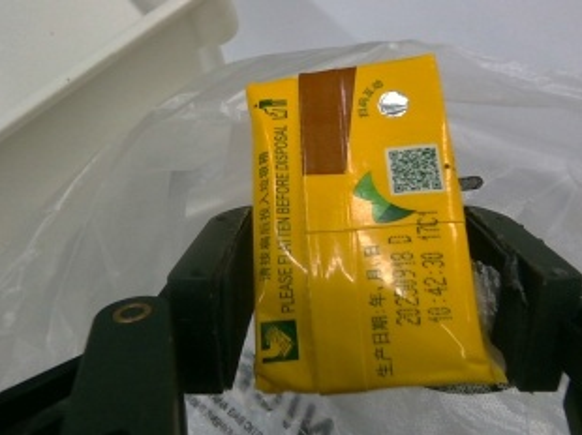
The span of the yellow drink carton from edge to edge is 38 millimeters.
Measured end to end, the yellow drink carton is approximately 62 millimeters.
Between the white rectangular bin and the yellow drink carton, the object deeper in the scene is the white rectangular bin.
